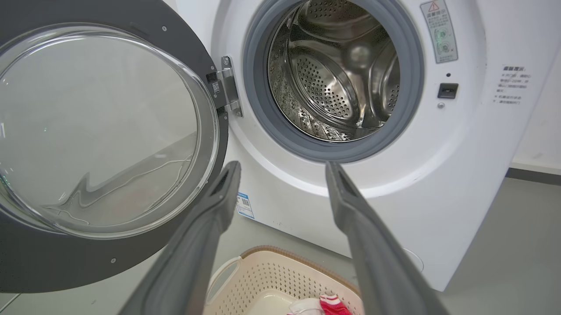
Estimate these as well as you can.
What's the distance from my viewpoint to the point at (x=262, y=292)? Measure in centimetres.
The point at (x=262, y=292) sits about 55 cm away.

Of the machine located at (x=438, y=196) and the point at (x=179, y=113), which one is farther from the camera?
That's the point at (x=179, y=113).

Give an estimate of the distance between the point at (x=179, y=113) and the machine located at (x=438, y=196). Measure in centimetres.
Close to 51 cm.

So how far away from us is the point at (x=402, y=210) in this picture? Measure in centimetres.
It's roughly 42 cm from the lens.

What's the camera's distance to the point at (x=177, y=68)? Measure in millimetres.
That's 411 mm.

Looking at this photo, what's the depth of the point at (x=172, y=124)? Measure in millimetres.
It's roughly 432 mm from the lens.

